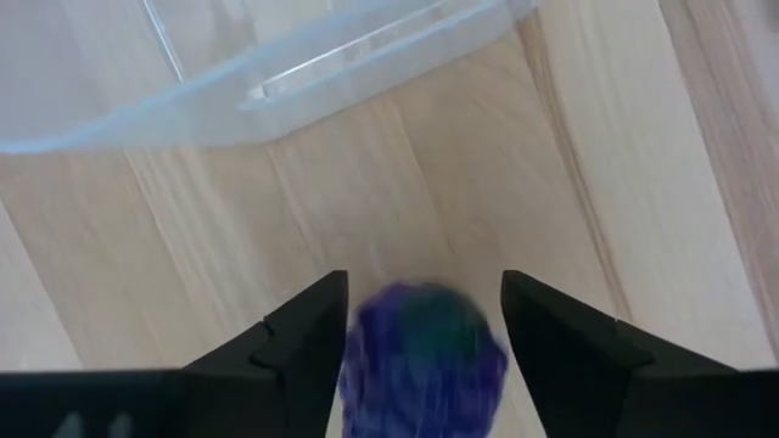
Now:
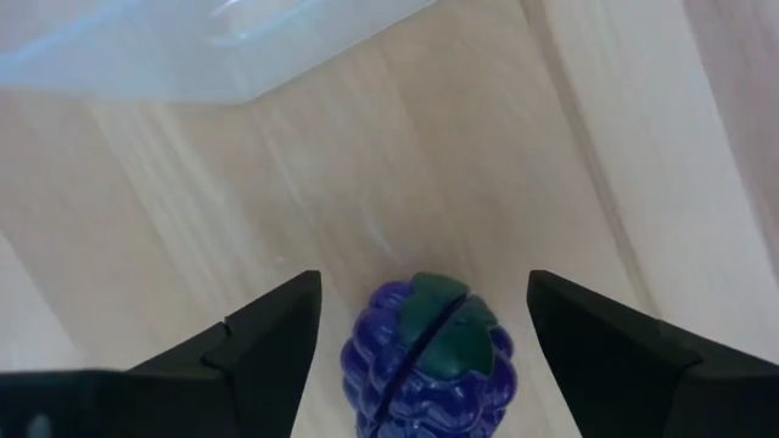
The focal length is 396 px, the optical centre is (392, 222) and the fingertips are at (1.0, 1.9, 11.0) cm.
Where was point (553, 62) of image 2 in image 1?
[555, 117]
